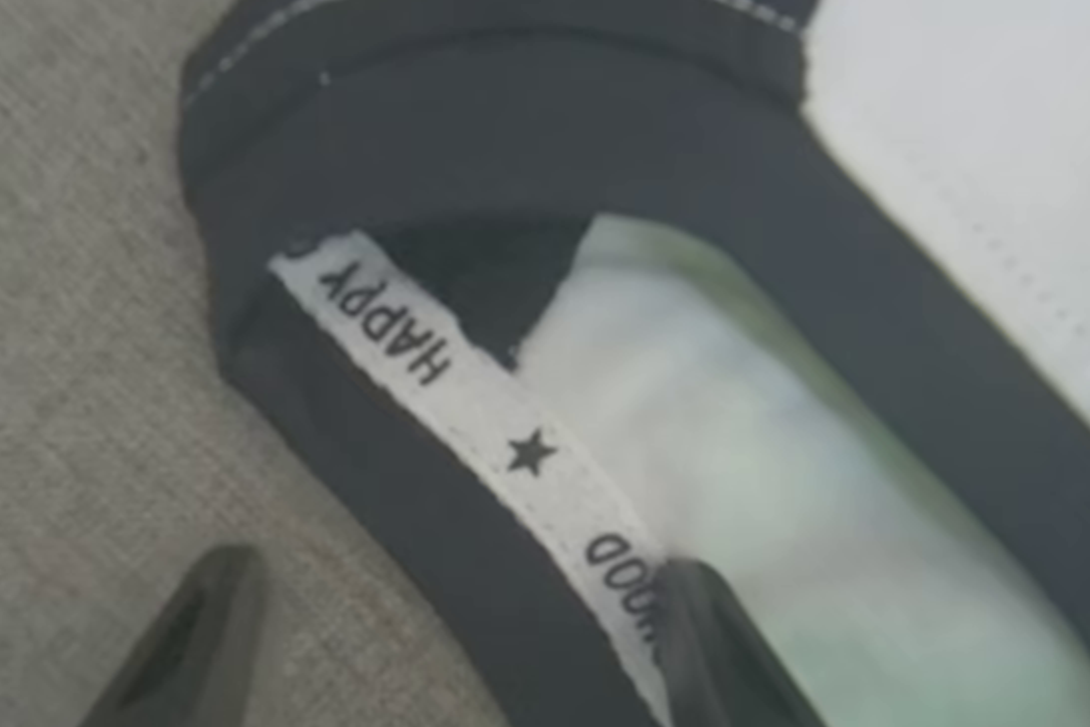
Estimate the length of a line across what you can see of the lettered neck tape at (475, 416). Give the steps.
True size ≈ 5.0 cm
Opposite edges: (326, 240), (658, 631)
Size in the image = √((658 - 326)² + (631 - 240)²) = 513 px
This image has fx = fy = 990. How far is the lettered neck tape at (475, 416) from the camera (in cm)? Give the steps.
Depth = focal length × true size / size in the image = 990 × 5.0 / 513 = 9.6 cm
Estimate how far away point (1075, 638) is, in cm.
9.2
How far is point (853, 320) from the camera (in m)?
0.092
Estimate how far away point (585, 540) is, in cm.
9.6
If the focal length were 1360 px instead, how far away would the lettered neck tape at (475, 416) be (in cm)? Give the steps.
Depth = focal length × true size / size in the image = 1360 × 5.0 / 513 = 13.3 cm
